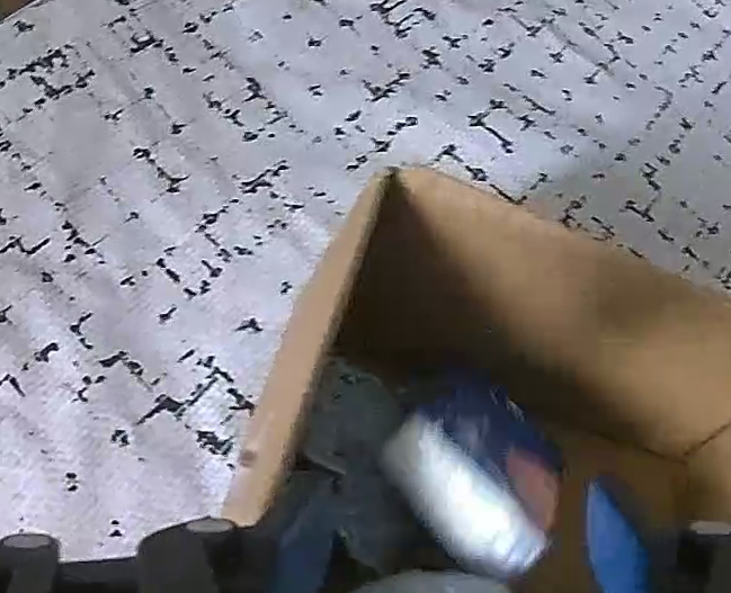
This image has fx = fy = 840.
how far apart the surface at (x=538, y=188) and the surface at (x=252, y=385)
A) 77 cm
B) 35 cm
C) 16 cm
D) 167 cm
C) 16 cm
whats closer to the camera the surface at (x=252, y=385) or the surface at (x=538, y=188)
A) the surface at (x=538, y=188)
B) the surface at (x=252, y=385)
B) the surface at (x=252, y=385)
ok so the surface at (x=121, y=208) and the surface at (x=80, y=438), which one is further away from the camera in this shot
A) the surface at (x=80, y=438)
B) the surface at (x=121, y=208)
B) the surface at (x=121, y=208)
